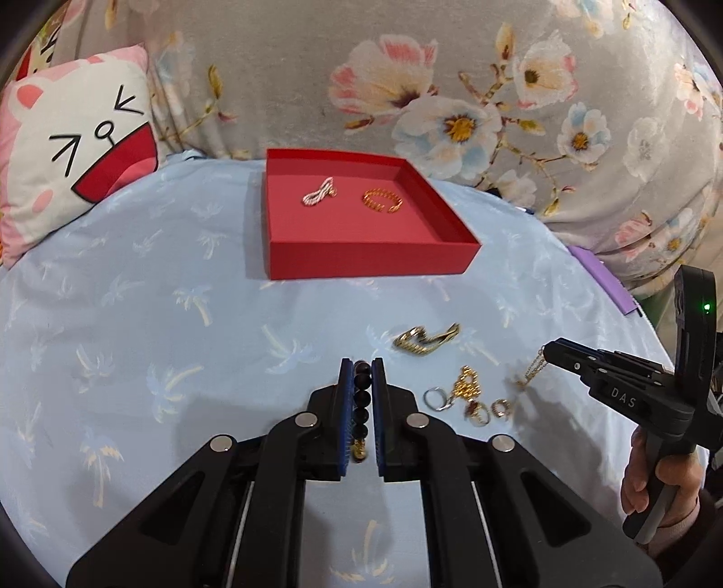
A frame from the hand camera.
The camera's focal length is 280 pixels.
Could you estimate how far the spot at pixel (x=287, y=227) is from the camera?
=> Looks like 12.6 inches.
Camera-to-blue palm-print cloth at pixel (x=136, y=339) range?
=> 6.6 inches, roughly.
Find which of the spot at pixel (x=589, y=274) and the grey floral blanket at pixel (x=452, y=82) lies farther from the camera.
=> The farther one is the spot at pixel (x=589, y=274).
